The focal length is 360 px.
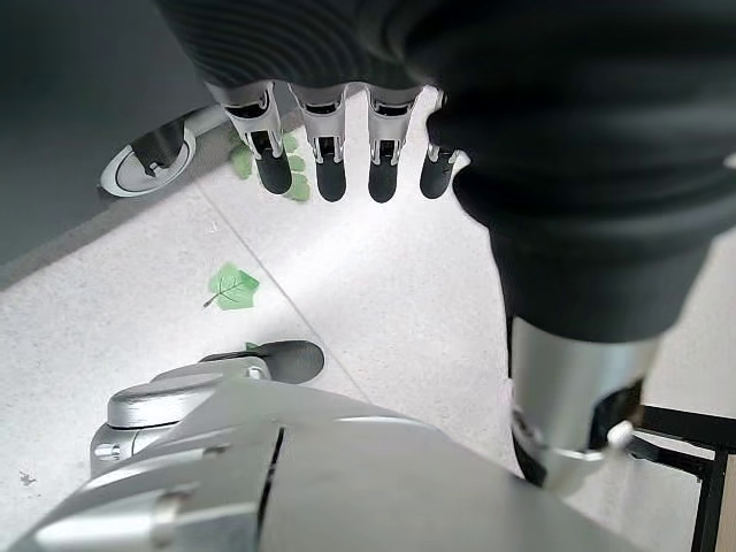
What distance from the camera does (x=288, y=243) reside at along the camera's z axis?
58.7cm

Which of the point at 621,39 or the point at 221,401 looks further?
the point at 221,401

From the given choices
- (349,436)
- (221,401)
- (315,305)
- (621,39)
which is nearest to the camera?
(621,39)

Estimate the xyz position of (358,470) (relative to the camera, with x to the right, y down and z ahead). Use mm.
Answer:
(-4, 40, 82)

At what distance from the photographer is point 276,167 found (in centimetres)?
16.2

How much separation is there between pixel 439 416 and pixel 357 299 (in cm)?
24.6

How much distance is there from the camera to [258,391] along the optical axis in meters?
0.181

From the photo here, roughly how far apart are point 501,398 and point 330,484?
654 mm

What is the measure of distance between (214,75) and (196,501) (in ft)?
0.313

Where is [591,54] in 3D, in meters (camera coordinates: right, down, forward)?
(0.025, -0.028, 0.042)

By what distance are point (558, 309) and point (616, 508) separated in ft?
3.111

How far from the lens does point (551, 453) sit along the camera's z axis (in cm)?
7.5

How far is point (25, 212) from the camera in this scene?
36.4 cm

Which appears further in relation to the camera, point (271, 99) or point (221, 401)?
point (221, 401)

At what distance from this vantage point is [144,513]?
0.216ft

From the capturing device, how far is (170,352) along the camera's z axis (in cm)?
50.8

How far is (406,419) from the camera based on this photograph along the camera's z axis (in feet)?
0.388

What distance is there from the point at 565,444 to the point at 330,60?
0.094 m

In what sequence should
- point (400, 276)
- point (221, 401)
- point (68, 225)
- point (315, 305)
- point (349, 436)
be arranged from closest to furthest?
point (349, 436) < point (221, 401) < point (68, 225) < point (315, 305) < point (400, 276)

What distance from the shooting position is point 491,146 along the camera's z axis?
55 mm

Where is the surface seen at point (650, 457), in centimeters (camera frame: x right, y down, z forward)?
(56.0, 32.8, 73.7)

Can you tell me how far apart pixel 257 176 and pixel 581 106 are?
0.616 metres

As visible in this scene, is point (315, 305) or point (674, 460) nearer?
point (315, 305)
